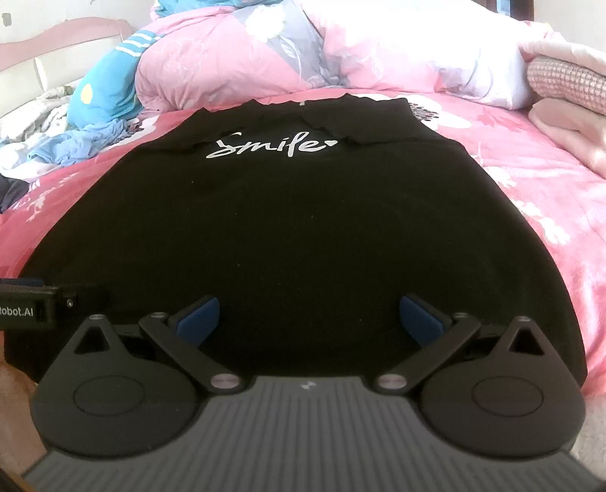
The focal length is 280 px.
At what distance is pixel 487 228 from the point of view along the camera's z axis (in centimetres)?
17.2

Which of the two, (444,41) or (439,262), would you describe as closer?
(439,262)

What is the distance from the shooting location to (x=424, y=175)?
0.790 ft

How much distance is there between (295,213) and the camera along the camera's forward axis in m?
0.215

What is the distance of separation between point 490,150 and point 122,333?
41.1cm

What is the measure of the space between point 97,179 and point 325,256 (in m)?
0.367

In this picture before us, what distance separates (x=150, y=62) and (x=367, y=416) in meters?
0.721

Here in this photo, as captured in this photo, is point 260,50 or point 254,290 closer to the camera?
point 254,290

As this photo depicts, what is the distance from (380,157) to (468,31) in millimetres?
440

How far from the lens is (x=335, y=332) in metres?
0.134

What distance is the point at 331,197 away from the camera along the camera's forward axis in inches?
8.99

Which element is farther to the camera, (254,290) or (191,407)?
(254,290)

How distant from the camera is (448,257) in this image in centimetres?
16.0

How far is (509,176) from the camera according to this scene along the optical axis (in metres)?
0.237

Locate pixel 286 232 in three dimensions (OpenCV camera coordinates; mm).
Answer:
(-14, -1, 197)

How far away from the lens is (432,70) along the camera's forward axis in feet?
1.600

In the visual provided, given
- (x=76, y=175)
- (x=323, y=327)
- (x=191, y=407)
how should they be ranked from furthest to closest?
(x=76, y=175) → (x=323, y=327) → (x=191, y=407)

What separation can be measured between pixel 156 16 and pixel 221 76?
610 mm

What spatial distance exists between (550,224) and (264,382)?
0.807 feet

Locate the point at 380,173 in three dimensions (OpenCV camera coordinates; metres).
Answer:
(0.068, -0.057, 0.255)

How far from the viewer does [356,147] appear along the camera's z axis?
0.315 meters

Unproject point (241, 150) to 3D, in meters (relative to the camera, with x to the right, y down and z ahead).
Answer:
(-0.084, -0.107, 0.343)

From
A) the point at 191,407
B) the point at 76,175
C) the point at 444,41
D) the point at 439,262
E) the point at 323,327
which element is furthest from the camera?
the point at 444,41
